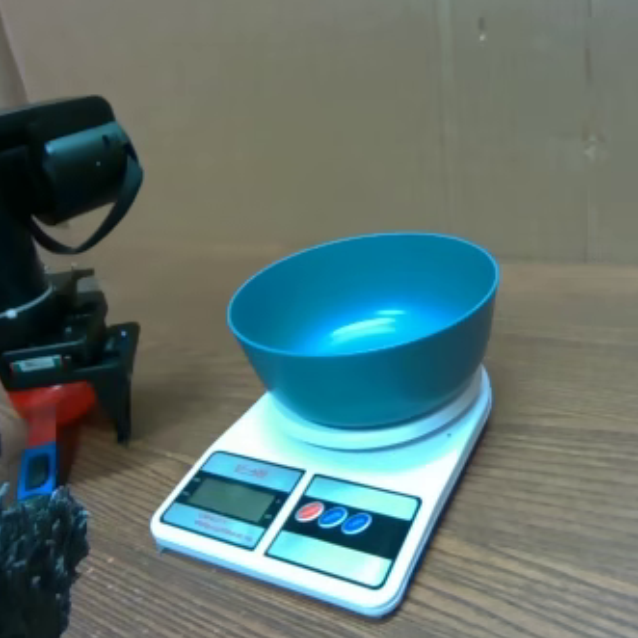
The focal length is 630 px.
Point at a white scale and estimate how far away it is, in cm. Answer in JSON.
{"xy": [307, 504], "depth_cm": 34.1}
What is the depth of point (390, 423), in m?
0.35
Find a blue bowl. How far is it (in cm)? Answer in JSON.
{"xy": [363, 315], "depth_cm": 46.7}
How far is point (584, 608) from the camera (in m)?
0.28
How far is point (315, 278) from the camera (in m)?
0.45
